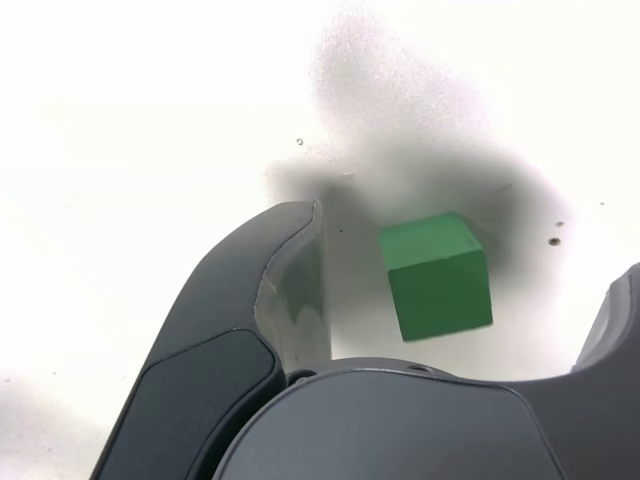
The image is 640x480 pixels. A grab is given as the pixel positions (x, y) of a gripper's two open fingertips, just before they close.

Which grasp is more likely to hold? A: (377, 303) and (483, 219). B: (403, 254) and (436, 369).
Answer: A

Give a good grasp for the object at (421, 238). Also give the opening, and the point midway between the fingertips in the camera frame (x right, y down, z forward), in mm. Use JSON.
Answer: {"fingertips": [[363, 278], [491, 250]], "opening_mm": 62, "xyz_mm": [53, 12, 188]}

